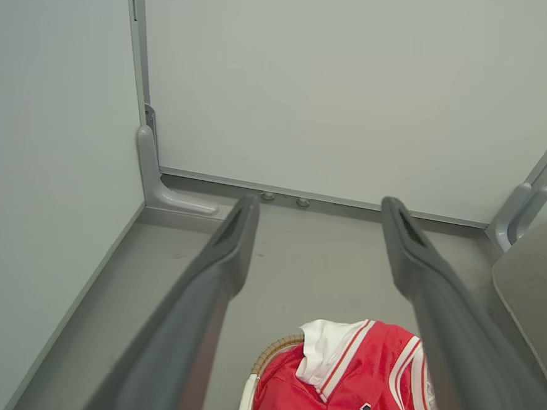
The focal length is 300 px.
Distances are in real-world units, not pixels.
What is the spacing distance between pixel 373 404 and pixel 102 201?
0.504 metres

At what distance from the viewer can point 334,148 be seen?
724 millimetres

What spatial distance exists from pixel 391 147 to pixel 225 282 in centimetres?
71.5

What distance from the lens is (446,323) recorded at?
0.061 m

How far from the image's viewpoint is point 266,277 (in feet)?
2.266

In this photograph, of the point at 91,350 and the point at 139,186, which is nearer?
the point at 91,350

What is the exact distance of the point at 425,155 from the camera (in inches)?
28.04

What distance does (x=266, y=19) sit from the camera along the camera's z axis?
0.562m

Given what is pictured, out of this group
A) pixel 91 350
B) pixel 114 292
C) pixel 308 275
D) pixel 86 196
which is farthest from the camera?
pixel 308 275

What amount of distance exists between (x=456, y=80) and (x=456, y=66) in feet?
0.103

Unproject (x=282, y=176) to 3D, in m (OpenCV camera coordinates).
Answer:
(0.026, -0.076, 0.790)

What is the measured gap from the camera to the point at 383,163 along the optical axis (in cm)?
73.8

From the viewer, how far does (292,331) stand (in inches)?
23.63

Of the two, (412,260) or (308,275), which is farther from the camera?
(308,275)

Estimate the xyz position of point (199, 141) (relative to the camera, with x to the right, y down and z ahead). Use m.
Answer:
(-0.174, -0.156, 0.746)

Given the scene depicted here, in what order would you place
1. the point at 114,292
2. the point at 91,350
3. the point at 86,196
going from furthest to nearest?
1. the point at 114,292
2. the point at 91,350
3. the point at 86,196

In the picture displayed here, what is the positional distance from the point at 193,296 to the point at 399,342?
445 mm

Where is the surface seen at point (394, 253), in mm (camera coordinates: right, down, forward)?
(36, 14, 87)

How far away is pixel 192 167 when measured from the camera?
796 mm

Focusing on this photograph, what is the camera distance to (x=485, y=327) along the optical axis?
58 mm

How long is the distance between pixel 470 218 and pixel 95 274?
3.047 feet

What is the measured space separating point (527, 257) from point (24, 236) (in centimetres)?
80.0
